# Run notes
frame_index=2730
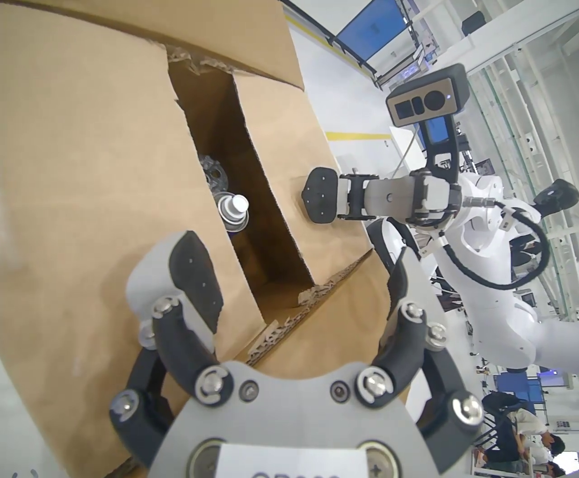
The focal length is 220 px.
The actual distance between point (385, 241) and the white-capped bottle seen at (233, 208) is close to 178.0 cm.
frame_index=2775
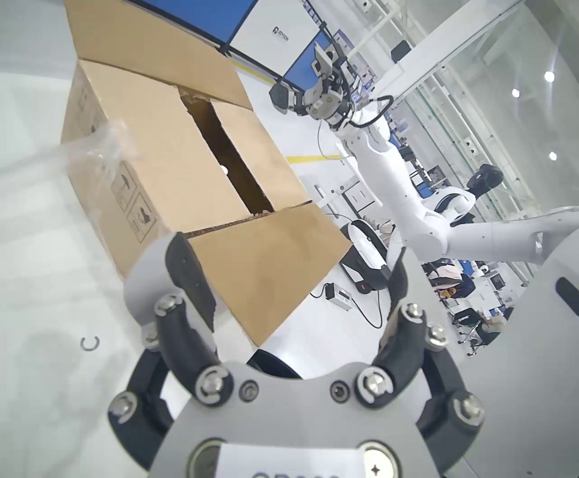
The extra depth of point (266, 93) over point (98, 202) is 297.0 cm.
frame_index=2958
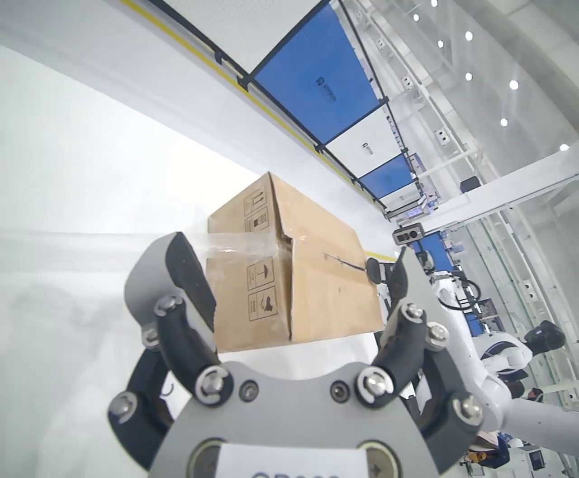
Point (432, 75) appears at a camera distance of 648.5 cm.
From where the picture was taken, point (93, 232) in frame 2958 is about 25.7 cm away.
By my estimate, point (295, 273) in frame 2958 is 26.6 cm from the camera.
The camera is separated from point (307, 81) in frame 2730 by 234.3 cm.
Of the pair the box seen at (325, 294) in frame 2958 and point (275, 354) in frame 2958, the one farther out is point (275, 354) in frame 2958.
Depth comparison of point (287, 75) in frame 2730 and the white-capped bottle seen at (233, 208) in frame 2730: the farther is point (287, 75) in frame 2730.
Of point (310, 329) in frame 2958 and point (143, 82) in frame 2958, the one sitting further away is point (143, 82) in frame 2958.
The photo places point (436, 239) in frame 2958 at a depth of 740.4 cm.
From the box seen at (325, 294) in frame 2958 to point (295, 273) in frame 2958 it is 7.4 cm.
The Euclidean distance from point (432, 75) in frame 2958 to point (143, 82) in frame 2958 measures 861.3 cm.
